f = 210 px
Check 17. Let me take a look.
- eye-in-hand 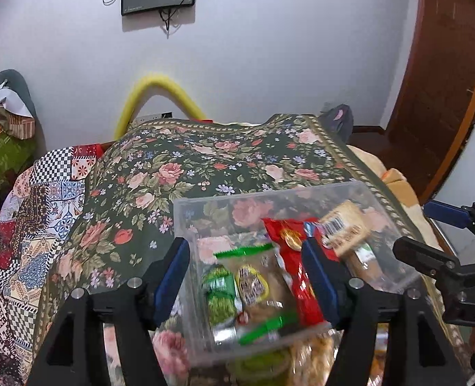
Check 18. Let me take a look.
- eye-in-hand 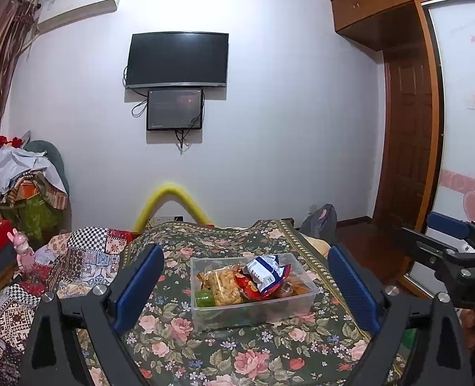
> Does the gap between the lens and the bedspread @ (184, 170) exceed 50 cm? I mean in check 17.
No
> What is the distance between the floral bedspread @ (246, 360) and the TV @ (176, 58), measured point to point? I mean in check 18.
Roughly 158.6 cm.
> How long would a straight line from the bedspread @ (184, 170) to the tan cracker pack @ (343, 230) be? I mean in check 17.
Somewhere around 26.2 cm.
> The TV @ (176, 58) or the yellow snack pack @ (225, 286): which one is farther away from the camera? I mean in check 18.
The TV is further away.
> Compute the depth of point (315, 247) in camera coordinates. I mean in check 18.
I'd say 66.4 cm.
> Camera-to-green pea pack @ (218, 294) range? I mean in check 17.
That's 17.8 cm.
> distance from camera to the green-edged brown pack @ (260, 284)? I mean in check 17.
Estimated at 18.4 cm.
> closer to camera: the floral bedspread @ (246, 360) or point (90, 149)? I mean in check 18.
The floral bedspread @ (246, 360) is in front.
